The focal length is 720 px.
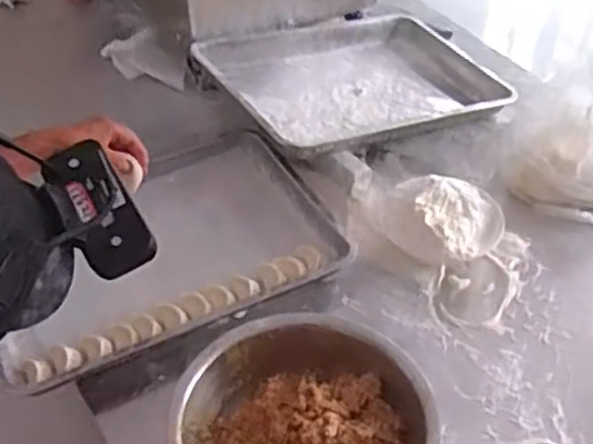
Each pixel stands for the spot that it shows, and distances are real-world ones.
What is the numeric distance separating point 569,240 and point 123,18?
961 millimetres

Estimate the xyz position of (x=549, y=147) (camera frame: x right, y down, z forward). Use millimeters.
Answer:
(390, -113, 1122)

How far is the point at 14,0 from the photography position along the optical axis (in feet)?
5.025

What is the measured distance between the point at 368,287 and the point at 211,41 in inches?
20.25

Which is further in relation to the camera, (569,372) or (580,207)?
(580,207)

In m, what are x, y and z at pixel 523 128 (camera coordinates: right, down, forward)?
(0.360, -0.146, 1.157)

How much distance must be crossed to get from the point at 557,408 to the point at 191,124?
0.743 m

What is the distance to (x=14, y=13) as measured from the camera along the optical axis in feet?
4.992

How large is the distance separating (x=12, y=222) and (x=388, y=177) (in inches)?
32.39

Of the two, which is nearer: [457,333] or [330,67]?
[457,333]

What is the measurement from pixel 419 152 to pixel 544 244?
0.847 ft

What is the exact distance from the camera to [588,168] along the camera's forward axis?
1048mm

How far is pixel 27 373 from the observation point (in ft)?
2.829

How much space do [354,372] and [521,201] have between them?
442 millimetres

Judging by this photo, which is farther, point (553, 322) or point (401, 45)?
point (401, 45)

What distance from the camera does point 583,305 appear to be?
976 millimetres

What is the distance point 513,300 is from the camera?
3.228 feet

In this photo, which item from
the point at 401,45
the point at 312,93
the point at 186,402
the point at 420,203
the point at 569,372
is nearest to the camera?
the point at 186,402

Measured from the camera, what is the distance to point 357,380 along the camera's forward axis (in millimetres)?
828

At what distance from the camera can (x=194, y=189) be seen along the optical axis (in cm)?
112.9

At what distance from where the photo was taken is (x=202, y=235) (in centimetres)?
108.2

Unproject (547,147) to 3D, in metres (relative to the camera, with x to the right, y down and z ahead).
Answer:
(0.386, -0.113, 1.123)

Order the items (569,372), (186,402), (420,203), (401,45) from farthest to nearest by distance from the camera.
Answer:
(401,45) → (420,203) → (569,372) → (186,402)
